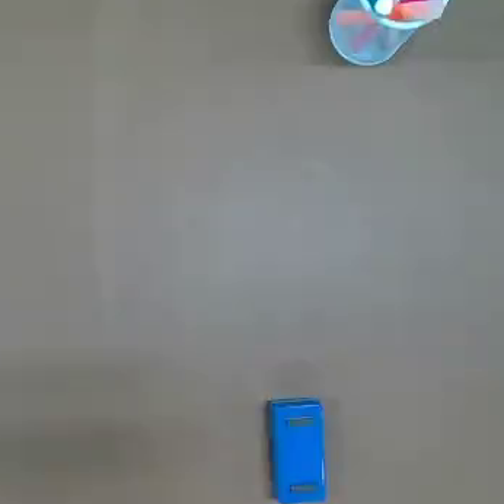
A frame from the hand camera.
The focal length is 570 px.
Query: Tell me the distance from the camera to the blue eraser seen at <296, 420>. No need to be exact.
Result: 60 centimeters
Query: Actual length of the blue eraser seen at <296, 420>, please. No need to be exact.
Result: 11 centimeters
Query: is the blue eraser seen at <296, 420> over 4 centimeters wide
Result: Yes
